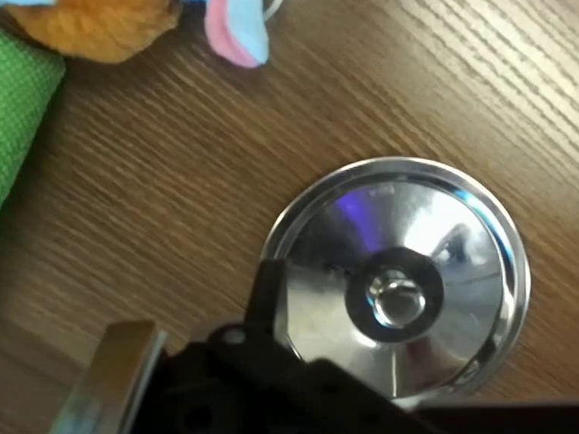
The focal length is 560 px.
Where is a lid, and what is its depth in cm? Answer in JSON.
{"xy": [394, 239], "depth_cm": 19.8}
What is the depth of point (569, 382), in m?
0.218
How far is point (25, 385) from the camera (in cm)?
19.7
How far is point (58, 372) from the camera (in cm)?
19.7
